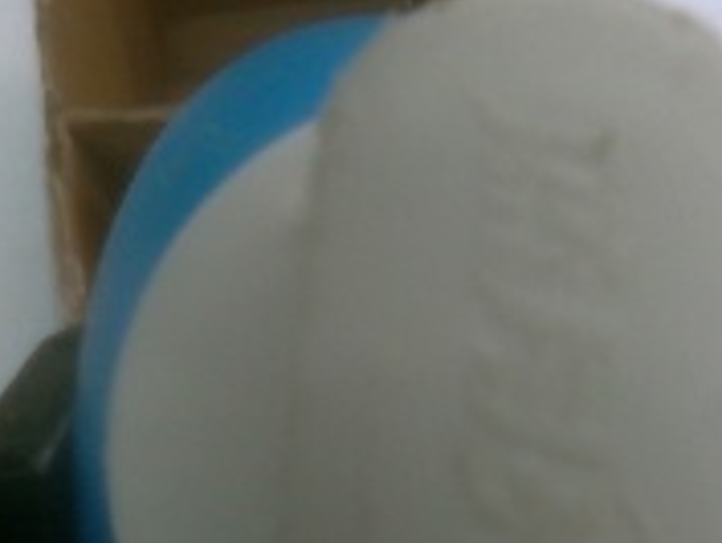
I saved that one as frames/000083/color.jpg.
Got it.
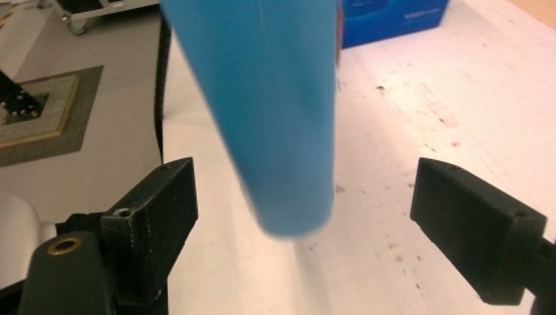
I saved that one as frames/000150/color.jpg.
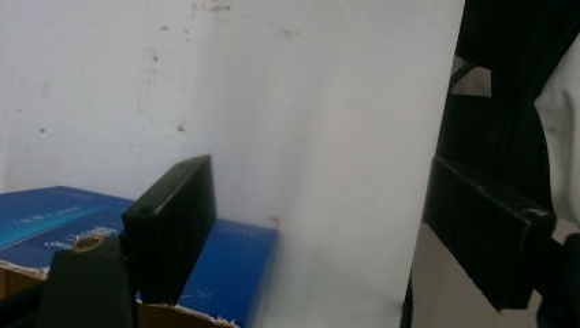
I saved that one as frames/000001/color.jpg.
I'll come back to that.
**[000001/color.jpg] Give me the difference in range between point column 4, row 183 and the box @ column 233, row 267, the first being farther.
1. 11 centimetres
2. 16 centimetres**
1.

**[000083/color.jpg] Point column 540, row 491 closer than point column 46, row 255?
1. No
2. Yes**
2.

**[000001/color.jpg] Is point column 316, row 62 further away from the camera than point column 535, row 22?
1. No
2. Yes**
1.

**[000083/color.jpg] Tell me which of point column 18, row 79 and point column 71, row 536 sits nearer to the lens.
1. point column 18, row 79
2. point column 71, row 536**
2.

